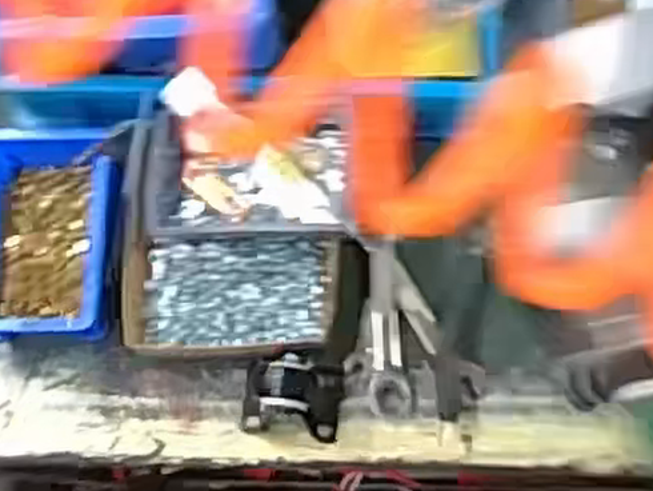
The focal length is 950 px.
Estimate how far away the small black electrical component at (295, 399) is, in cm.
64.1
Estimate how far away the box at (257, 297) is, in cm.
67.6
